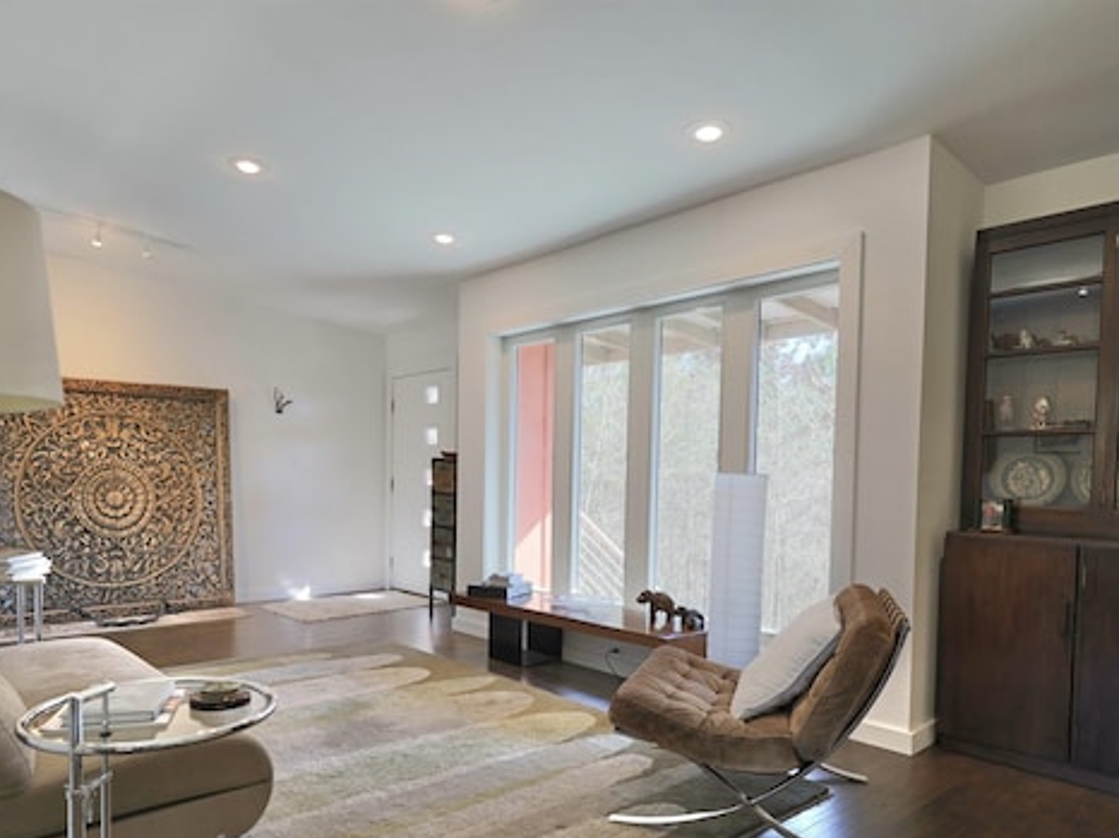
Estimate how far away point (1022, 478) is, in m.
3.275
